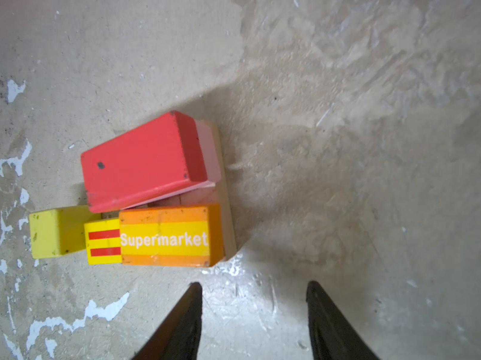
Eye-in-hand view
Question: Were the photo printed and hung upside down on a wall, which of the red block near [142, 162] or the yellow cube near [50, 232] would be seen nearer the floor?
Answer: the red block

Question: A tool is carried from the red block near [142, 162] straight over to the yellow cube near [50, 232]. Does it head right or left in the picture?
Answer: left

Question: Which way should the wrist camera pan, right or left, to push the yellow cube near [50, 232] out of the image soonest?
Answer: right

Question: Would the striped yellow brick near [104, 242] need a longer hook than the red block near [142, 162] to pull it in to the camera?
Answer: yes

Question: Poking the striped yellow brick near [104, 242] so it moves toward the image's vertical centre line: left or right side?
Answer: left

Question: From the camera's view, to which side is the striped yellow brick near [104, 242] displaced from the gripper, right or left?
Answer: left

